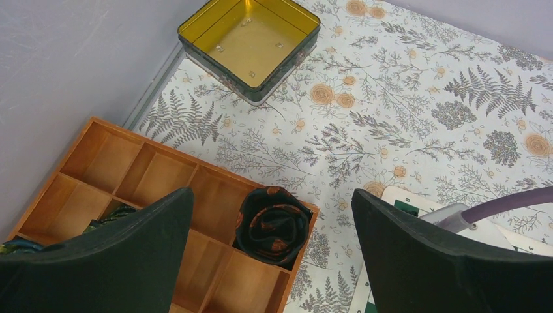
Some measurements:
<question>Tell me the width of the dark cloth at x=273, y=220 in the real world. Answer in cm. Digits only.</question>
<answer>8.6</answer>
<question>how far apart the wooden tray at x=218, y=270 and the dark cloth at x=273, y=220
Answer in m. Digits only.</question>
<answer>0.091</answer>
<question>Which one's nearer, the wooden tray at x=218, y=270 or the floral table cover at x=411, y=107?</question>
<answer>wooden tray</answer>
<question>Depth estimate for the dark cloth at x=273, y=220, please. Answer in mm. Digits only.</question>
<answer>350</answer>
